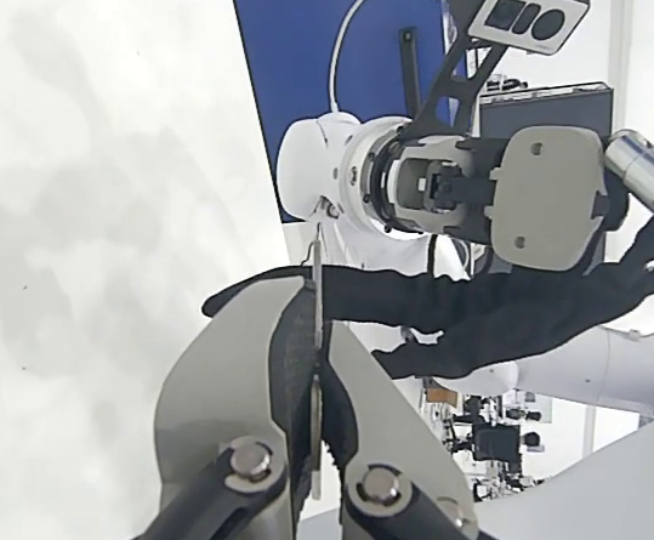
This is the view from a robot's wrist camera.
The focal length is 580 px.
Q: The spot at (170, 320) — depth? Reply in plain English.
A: Along the camera's viewing axis, the spot at (170, 320) is 50.3 cm out.
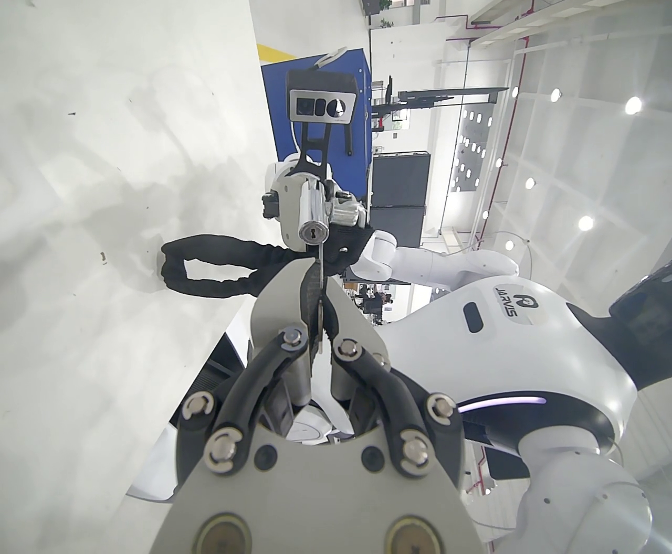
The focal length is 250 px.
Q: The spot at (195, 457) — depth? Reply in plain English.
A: Along the camera's viewing axis, the spot at (195, 457) is 6.2 cm out.
